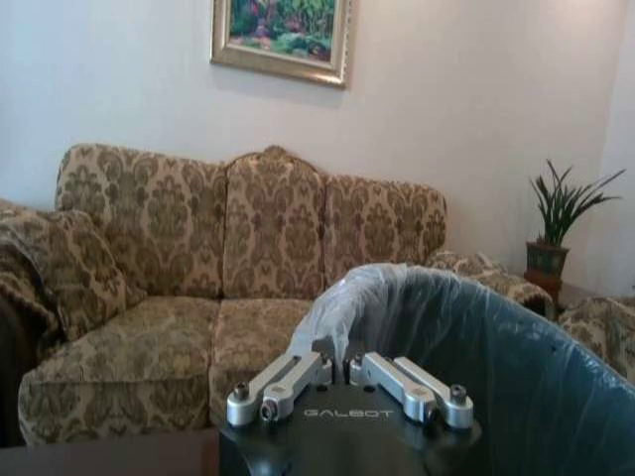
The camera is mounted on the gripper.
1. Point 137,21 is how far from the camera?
The depth is 5.8 ft.
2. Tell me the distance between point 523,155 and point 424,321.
Around 8.6 ft, point to point.
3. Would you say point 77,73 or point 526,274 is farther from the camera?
The farther one is point 526,274.
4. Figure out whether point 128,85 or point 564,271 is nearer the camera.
Point 128,85 is closest.
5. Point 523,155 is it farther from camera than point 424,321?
yes
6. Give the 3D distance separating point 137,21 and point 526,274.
The distance is about 9.2 ft.
